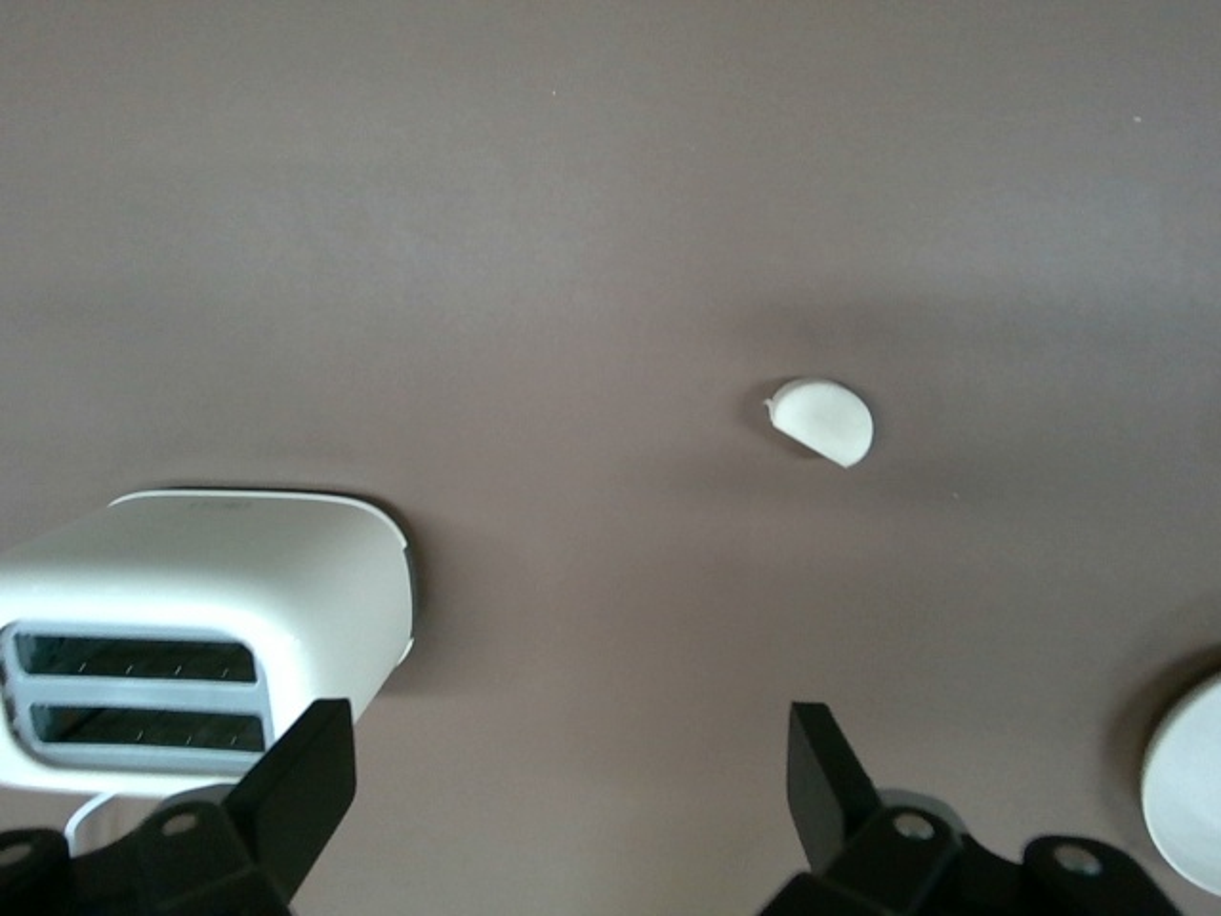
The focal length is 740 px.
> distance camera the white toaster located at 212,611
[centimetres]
Approximately 36.7 cm.
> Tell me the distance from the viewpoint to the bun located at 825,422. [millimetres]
Approximately 449 mm.
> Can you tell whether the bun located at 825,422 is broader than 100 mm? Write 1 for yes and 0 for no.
0
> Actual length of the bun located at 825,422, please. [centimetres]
Approximately 6.8 cm.
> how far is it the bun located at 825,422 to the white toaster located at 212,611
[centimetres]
Approximately 35.3 cm.
